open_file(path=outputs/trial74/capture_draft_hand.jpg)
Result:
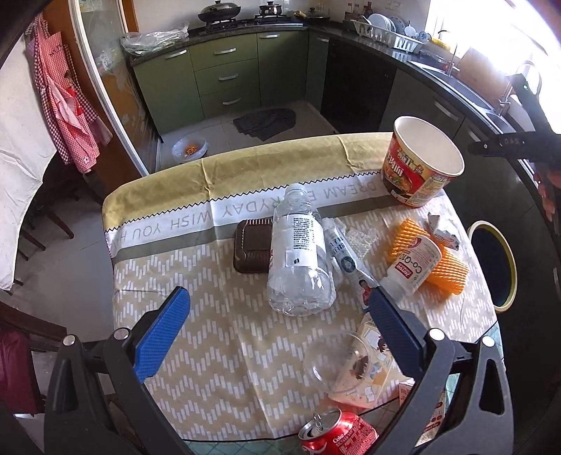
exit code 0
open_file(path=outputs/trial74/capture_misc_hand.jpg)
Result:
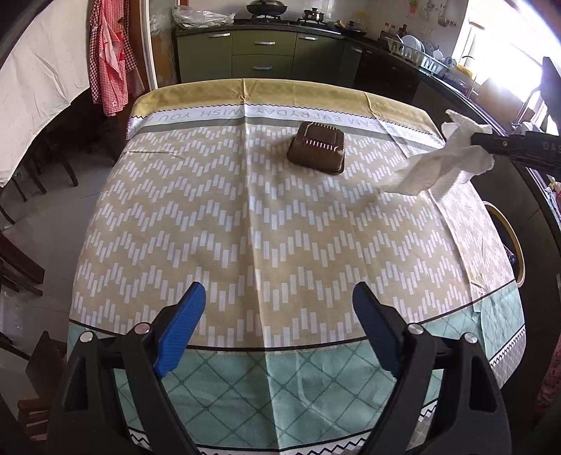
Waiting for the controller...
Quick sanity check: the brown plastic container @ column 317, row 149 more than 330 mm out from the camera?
No.
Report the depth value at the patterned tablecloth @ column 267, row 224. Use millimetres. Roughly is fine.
189
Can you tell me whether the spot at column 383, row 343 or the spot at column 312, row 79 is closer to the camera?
spot at column 383, row 343
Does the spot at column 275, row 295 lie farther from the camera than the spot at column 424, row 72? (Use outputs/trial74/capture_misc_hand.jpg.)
No.
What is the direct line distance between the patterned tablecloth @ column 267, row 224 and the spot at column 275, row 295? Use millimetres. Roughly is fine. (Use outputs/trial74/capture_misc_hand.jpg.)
64
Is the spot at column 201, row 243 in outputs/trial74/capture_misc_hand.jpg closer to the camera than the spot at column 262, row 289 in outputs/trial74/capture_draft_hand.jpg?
Yes.
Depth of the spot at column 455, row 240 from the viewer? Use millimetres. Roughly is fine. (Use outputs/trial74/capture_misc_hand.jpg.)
203
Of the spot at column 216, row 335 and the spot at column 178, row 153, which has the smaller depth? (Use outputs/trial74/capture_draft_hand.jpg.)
spot at column 216, row 335
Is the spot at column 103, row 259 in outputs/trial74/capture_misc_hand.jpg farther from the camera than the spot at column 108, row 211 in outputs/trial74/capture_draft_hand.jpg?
No.
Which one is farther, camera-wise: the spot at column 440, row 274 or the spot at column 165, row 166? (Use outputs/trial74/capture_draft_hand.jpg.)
spot at column 165, row 166
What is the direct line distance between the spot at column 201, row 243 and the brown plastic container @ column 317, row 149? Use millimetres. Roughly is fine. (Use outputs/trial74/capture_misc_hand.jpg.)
153
